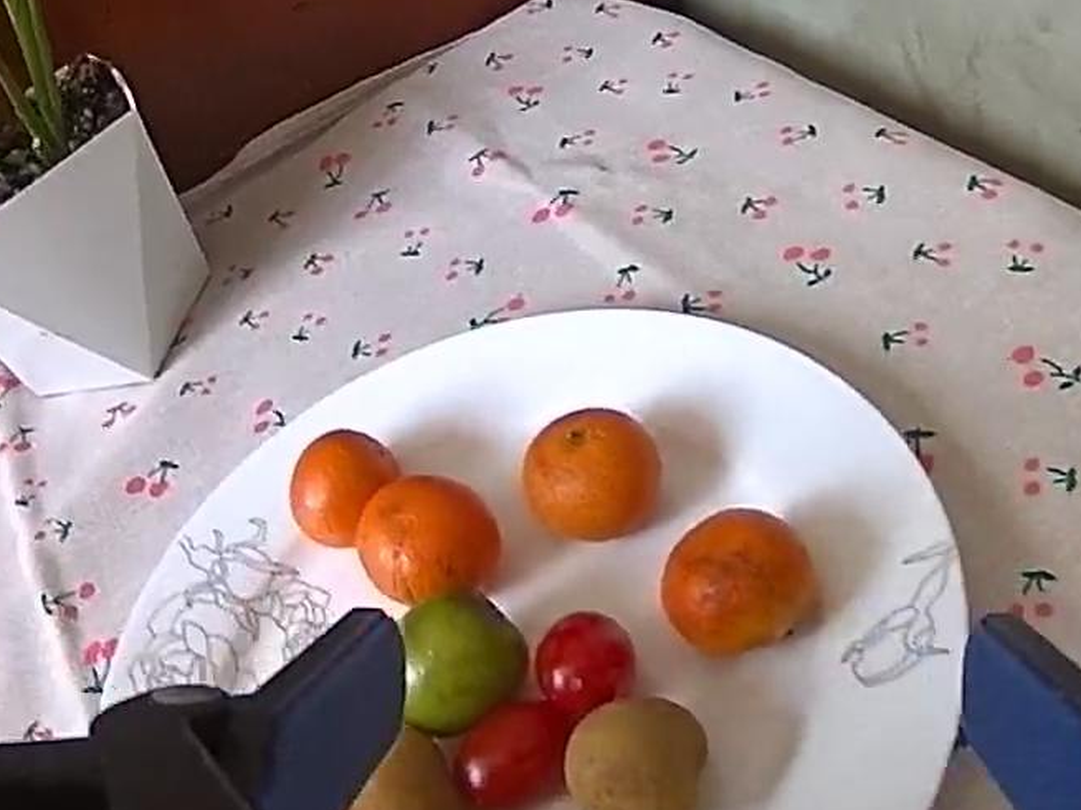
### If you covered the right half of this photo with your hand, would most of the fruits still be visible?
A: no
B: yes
A: no

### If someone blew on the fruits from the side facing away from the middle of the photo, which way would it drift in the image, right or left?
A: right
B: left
B: left

